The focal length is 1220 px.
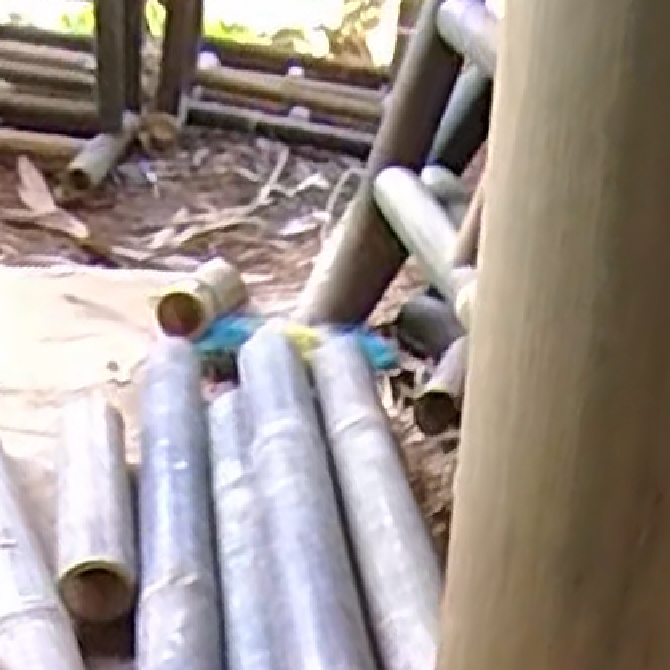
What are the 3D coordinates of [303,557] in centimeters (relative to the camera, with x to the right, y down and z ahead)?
(-2.6, 18.3, 98.9)

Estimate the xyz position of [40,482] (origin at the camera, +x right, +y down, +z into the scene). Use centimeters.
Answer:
(-31.5, 15.8, 129.8)

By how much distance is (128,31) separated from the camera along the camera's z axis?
2.691 m

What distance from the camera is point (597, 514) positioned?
15.3 centimetres

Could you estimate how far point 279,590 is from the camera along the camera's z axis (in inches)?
38.50

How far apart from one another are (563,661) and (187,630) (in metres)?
0.850

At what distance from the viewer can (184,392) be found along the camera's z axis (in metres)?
1.371

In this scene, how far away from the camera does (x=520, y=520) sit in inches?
6.45

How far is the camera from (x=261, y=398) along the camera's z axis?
4.114ft

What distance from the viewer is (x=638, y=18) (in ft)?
0.448

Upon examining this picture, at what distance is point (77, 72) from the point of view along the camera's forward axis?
2854 mm

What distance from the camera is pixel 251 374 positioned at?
1.318 meters

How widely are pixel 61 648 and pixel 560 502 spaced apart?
920mm

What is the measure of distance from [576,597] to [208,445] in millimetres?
1135

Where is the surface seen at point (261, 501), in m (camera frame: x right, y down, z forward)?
(-0.068, 0.155, 1.121)
